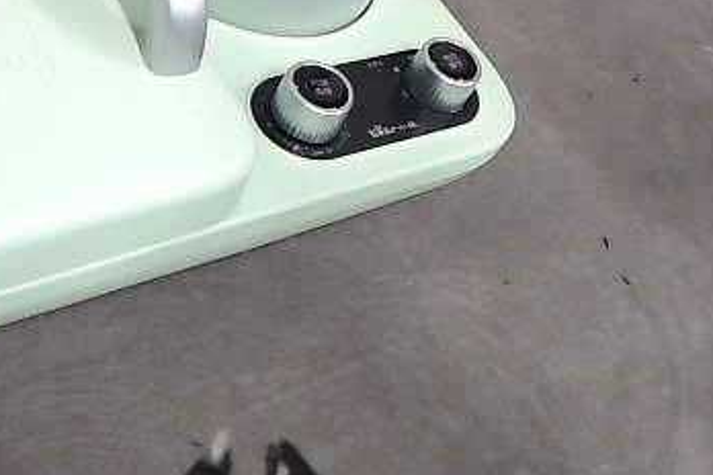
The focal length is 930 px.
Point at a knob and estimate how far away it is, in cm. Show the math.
Pixel: (314, 97)
Edges: (280, 86), (346, 119)
Apparent span = sqrt((346 - 280)^2 + (119 - 86)^2) = 74 px
Real span ≈ 3.2 cm
Depth = focal length * real span / apparent span = 930 * 3.2 / 74 = 40.2 cm
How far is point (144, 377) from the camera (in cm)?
38.9
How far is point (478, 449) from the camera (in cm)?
42.6
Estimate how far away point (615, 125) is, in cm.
60.6
